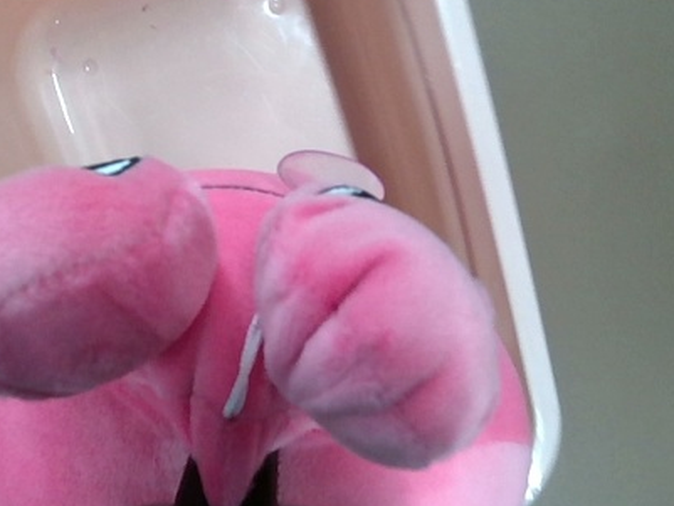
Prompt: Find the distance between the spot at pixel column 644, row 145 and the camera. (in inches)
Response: Around 16.6 inches.

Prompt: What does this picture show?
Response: A close-up of a pink plush toy with two rounded, stuffed parts, in front of a pale, light-rimmed plastic tub.

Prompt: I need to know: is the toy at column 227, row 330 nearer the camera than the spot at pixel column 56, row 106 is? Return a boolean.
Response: True

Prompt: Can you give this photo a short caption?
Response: Pink plush by a plastic tub

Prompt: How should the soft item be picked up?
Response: Grip it gently but firmly around its stuffed body, since the fabric squashes easily.

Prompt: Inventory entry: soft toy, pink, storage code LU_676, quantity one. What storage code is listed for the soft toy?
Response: The storage code listed is LU_676.

